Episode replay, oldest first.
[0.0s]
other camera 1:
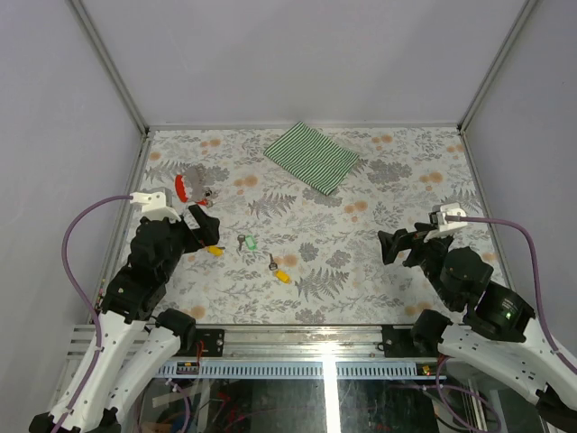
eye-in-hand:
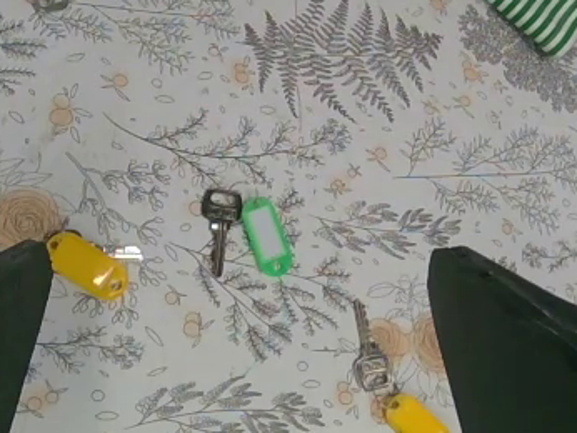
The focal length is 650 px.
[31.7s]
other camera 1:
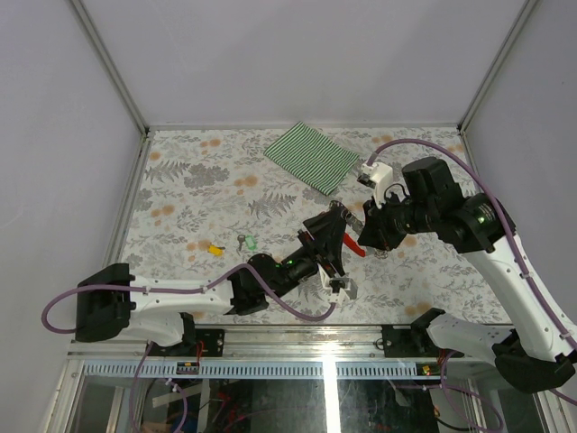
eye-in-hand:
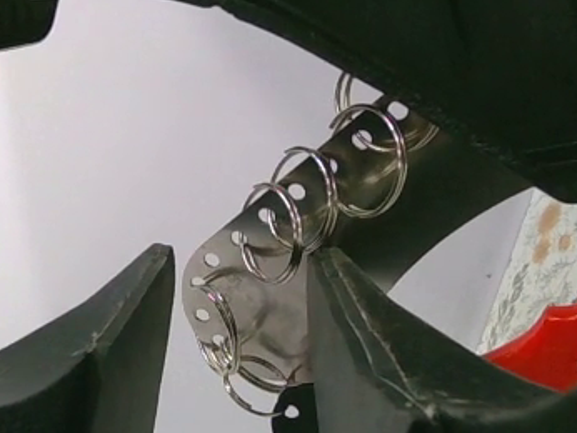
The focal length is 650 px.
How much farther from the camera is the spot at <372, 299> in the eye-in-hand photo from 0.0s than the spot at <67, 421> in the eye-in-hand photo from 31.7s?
34.9 centimetres
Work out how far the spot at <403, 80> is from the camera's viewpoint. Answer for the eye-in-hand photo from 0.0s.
46.2 centimetres
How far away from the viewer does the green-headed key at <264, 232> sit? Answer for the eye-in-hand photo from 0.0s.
39.0 centimetres
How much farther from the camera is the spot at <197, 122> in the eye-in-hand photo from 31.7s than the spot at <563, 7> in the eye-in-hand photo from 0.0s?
22.5 centimetres
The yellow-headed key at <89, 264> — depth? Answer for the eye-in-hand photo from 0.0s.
34.6 centimetres
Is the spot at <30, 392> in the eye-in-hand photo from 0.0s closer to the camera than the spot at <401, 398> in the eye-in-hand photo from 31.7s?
no
